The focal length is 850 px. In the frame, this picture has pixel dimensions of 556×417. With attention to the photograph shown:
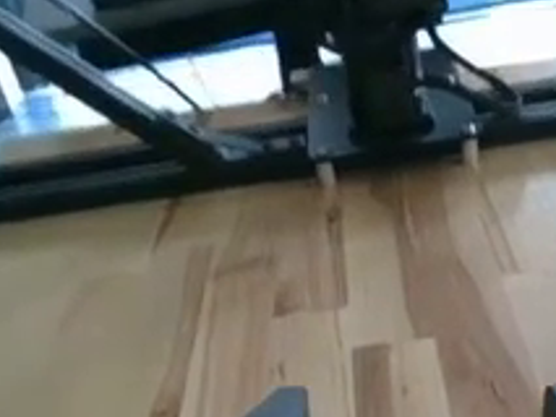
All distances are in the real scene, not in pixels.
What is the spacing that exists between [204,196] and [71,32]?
277 mm

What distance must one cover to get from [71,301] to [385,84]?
0.868ft

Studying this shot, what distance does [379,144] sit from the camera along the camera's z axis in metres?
0.618

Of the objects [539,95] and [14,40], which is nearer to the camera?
[14,40]

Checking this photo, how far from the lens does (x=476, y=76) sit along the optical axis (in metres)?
0.670

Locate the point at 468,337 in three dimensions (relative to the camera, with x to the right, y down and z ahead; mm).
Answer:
(100, 68, 431)

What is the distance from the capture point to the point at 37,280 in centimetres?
57.9

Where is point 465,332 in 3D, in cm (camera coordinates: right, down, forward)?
(10.0, 6.6, 43.6)

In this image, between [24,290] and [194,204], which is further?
[194,204]

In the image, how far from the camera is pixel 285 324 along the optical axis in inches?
18.70

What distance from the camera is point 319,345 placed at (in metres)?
0.451

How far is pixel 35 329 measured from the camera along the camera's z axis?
1.712 feet

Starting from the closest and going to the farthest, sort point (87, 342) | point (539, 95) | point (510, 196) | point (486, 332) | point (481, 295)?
point (486, 332), point (481, 295), point (87, 342), point (510, 196), point (539, 95)

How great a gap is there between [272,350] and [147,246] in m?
0.168

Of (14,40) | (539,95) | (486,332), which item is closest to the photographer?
(486,332)

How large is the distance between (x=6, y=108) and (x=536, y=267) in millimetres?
3459

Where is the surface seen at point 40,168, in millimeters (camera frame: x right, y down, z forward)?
(-189, -31, 706)

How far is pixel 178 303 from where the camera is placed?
517mm

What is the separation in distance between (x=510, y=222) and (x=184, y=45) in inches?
19.81

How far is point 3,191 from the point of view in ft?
2.258

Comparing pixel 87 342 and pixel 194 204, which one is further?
pixel 194 204

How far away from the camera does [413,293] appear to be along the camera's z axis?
478mm

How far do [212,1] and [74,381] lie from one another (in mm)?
548
